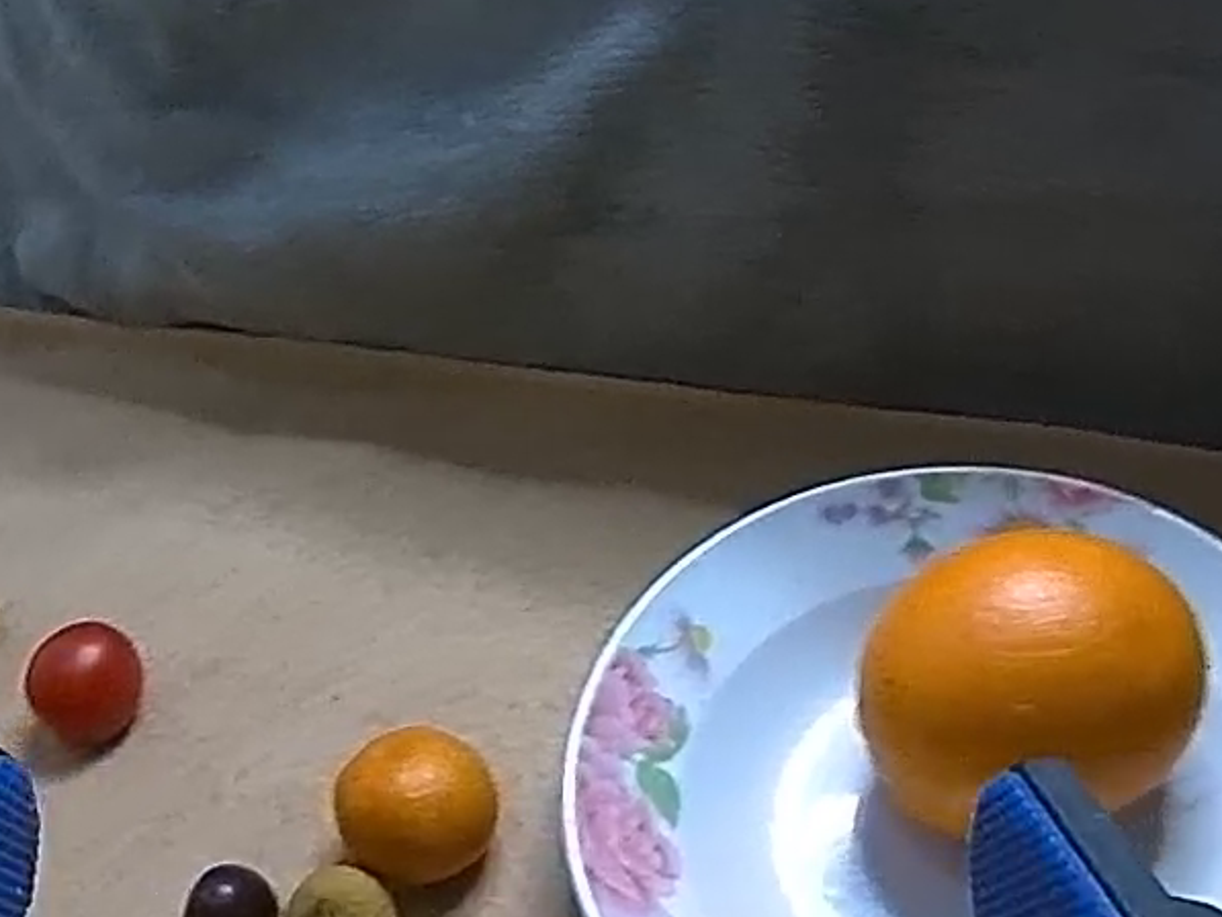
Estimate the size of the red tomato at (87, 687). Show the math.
Actual size ≈ 3.3 cm
Edge pixels: (59, 630), (116, 743)
Size in the image = √((116 - 59)² + (743 - 630)²) = 127 px
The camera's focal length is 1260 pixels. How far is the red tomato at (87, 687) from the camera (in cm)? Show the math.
Distance from the camera = focal length × actual size / size in the image = 1260 × 3.3 / 127 = 32.7 cm
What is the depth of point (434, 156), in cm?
33.9
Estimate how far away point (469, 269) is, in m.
0.353
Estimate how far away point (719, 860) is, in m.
0.255
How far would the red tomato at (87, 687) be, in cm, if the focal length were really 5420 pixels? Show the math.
Distance from the camera = focal length × actual size / size in the image = 5420 × 3.3 / 127 = 140.8 cm
